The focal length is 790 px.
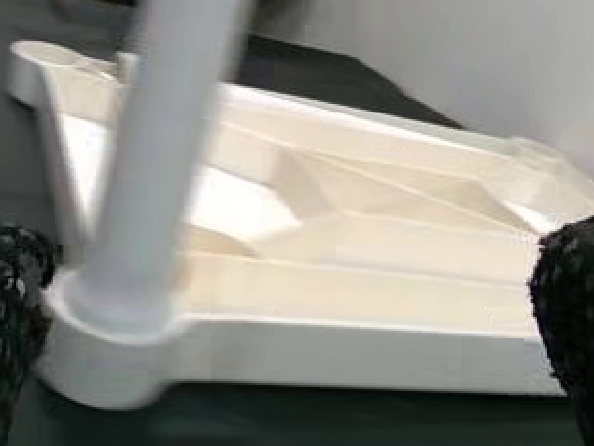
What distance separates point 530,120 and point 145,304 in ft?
2.140

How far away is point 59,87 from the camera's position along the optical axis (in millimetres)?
537

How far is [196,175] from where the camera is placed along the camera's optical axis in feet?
0.892

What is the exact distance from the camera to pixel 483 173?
2.221ft

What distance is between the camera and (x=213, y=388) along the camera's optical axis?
1.103 feet

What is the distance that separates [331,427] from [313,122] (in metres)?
0.302

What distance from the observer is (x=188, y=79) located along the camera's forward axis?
0.816 ft

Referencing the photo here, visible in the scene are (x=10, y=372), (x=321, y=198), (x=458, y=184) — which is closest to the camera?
(x=10, y=372)

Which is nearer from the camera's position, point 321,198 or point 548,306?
point 548,306

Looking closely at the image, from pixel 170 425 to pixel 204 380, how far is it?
0.022 meters

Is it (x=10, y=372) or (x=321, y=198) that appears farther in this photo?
(x=321, y=198)

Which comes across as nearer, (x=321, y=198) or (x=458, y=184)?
(x=321, y=198)

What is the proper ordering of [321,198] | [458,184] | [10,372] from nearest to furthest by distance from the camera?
[10,372] < [321,198] < [458,184]

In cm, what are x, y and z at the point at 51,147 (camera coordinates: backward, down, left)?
(-47.0, -4.6, 14.9)

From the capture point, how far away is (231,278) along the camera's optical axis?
0.350 metres

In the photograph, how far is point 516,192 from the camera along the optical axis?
0.693 m

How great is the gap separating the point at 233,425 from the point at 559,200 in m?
0.459

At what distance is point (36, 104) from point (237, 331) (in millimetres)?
323

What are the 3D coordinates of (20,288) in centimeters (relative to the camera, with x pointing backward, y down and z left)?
(-8.9, 0.8, 3.2)

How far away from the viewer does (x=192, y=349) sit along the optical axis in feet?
1.001

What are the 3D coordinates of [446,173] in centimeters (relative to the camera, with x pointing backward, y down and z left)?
(-65.6, -4.1, -11.9)

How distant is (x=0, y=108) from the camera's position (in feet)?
1.785
